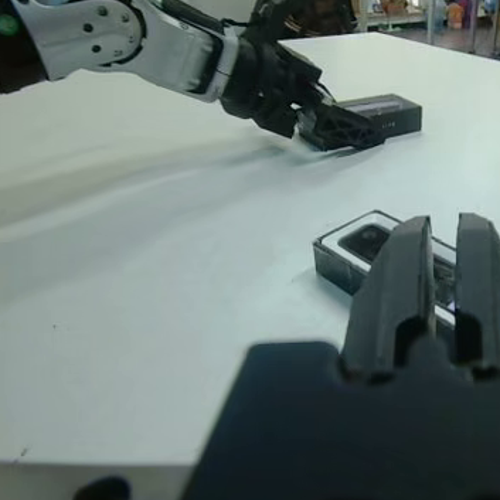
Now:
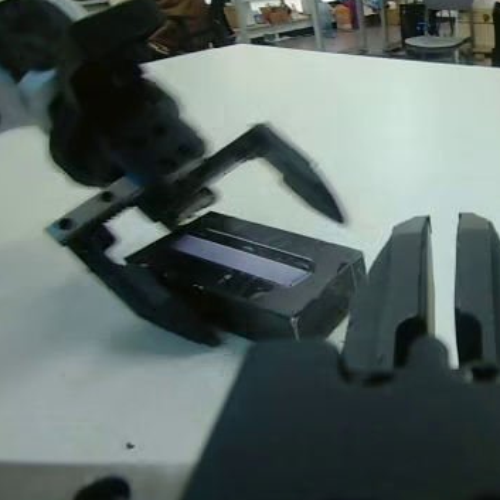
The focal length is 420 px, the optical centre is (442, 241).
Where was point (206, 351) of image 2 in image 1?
hidden
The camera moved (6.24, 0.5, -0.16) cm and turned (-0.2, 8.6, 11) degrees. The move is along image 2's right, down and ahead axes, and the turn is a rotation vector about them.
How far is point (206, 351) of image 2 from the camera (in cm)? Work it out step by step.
Same point in image 1: hidden, so can't triangulate
Estimated depth ~ 19.0 cm
